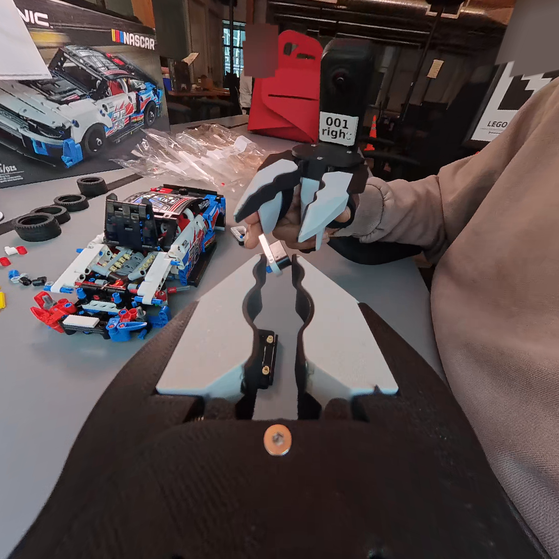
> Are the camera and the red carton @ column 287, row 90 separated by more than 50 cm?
Yes.
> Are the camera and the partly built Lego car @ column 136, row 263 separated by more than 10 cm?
Yes.
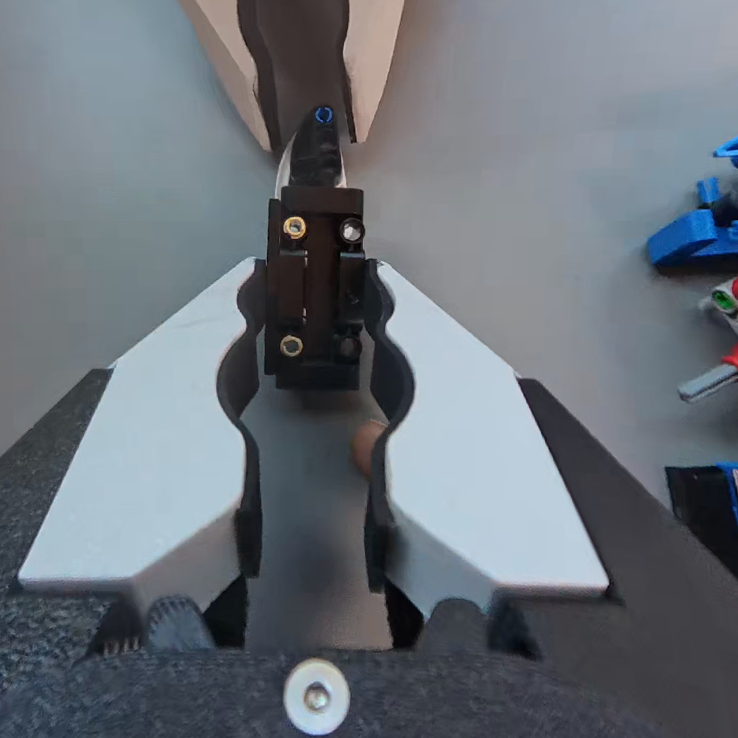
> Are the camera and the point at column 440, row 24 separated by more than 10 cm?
Yes.
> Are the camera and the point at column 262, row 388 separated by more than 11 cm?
Yes.
